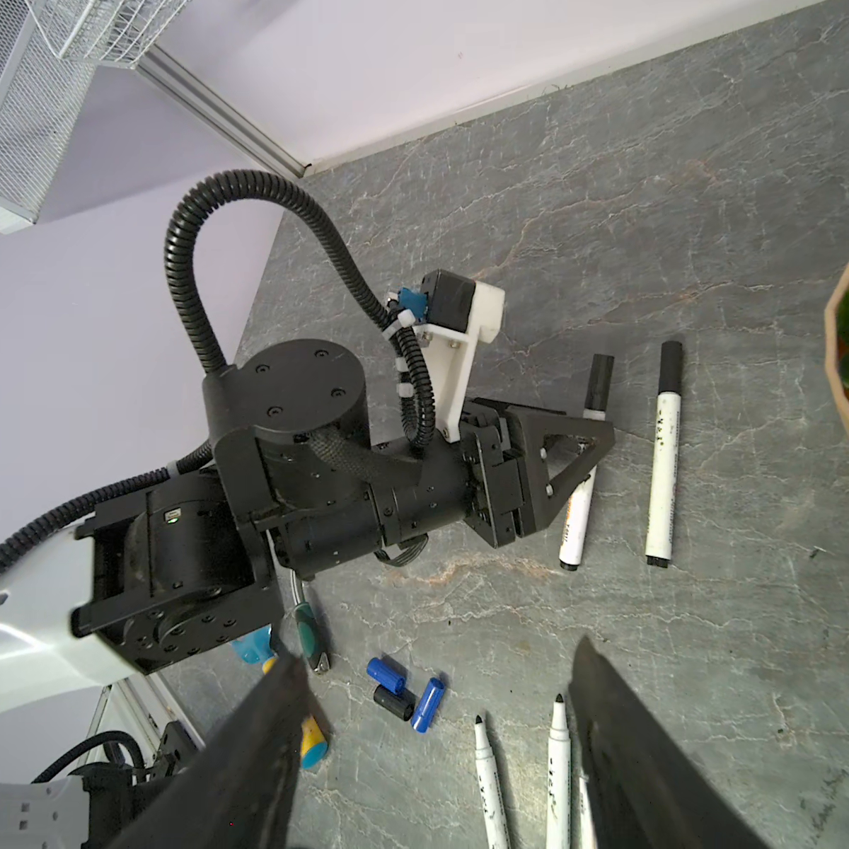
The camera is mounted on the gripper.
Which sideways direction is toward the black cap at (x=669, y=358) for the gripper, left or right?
right
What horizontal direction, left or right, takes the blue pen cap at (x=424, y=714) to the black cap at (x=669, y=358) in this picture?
right
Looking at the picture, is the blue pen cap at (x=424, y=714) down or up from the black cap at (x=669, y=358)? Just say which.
down
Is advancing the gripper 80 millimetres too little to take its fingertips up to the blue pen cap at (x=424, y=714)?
yes
